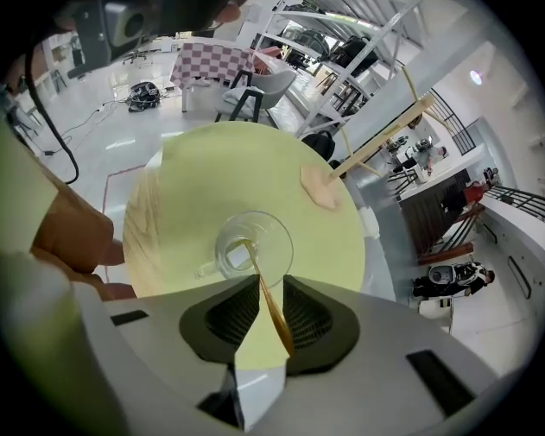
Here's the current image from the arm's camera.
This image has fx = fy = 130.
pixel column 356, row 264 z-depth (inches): 13
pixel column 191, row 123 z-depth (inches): 42
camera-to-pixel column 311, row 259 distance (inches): 11
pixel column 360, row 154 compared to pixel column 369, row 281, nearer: pixel column 360, row 154
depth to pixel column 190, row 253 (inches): 7
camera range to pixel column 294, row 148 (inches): 15
